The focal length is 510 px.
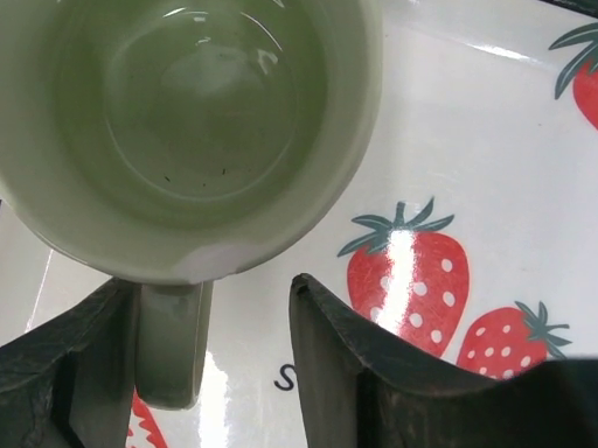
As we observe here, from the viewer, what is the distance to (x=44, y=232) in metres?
0.089

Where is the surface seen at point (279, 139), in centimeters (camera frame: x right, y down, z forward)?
(-0.6, -2.3, 13.7)

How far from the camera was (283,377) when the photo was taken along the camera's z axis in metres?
0.201

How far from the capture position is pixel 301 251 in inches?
7.66

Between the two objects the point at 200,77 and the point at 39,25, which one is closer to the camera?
the point at 39,25

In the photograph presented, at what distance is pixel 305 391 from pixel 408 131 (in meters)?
0.110

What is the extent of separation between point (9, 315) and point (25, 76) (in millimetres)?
122

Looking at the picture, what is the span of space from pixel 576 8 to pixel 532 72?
0.023m

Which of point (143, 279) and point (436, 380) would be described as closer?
point (436, 380)

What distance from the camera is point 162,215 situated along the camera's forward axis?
125 millimetres

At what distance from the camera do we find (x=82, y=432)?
7.9 cm

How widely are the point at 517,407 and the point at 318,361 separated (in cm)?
6.3

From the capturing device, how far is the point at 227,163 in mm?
136

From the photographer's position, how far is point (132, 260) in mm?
99

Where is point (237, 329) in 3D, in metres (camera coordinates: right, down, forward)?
(-0.024, 0.041, 0.196)

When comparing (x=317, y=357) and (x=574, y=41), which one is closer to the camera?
(x=317, y=357)

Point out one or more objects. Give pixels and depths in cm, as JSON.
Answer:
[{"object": "pale green cup", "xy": [169, 96], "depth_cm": 13.2}, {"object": "strawberry tray", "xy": [484, 225], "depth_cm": 20.1}]

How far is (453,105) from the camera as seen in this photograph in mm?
193
